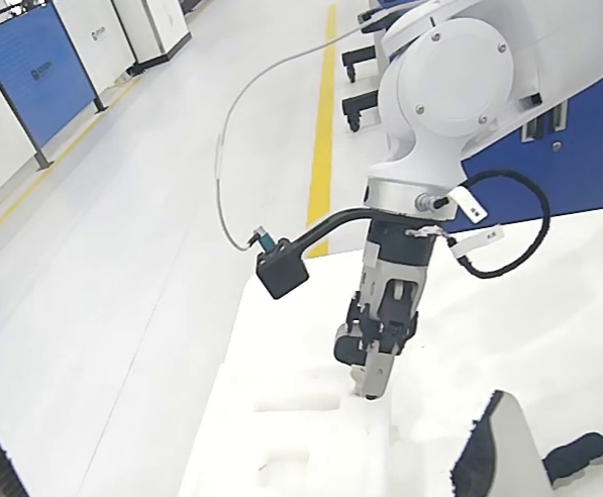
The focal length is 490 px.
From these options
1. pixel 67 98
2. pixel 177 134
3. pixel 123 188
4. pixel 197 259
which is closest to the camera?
pixel 197 259

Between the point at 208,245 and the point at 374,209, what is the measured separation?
1903 millimetres

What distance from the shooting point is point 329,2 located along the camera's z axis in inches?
227.89

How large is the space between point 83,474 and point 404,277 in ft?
4.272

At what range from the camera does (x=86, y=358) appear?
1764 mm

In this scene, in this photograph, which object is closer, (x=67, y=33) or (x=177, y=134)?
(x=177, y=134)

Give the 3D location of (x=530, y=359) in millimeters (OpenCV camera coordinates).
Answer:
(248, 119, 541)

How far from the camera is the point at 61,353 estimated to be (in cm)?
184.4

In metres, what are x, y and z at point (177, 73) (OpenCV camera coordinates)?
(-1.369, -1.895, 5.686)

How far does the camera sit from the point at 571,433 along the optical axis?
453 mm

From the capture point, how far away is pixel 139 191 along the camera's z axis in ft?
10.083

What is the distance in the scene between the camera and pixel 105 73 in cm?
543.7

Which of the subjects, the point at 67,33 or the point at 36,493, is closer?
the point at 36,493

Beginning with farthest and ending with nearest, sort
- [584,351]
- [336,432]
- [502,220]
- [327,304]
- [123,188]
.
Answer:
[123,188] > [502,220] > [327,304] > [584,351] > [336,432]

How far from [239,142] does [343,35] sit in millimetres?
1605

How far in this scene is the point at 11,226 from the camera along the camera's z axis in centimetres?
329.8

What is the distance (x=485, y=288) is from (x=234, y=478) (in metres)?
0.403

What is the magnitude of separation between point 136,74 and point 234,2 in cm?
176.8

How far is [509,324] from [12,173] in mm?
4146

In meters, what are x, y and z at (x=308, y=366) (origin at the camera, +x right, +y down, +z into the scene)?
(0.010, 0.134, 0.556)

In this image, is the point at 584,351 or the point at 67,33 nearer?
the point at 584,351

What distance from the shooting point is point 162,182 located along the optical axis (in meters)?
3.099

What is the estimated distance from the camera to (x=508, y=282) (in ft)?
2.144
